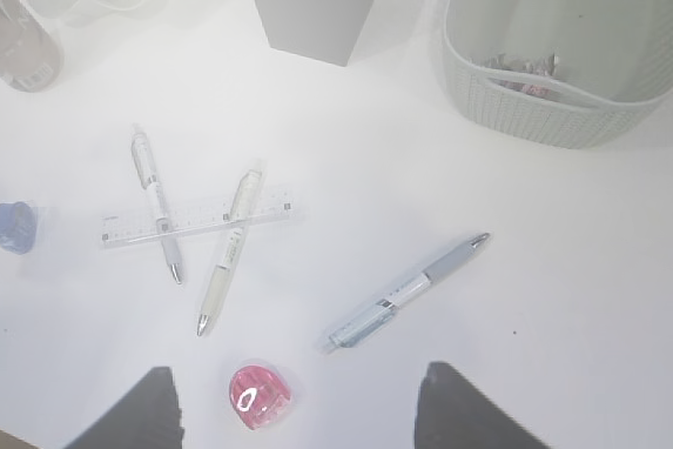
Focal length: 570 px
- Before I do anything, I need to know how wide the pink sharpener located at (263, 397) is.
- 4.1cm
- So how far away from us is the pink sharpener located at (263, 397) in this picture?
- 40.4cm
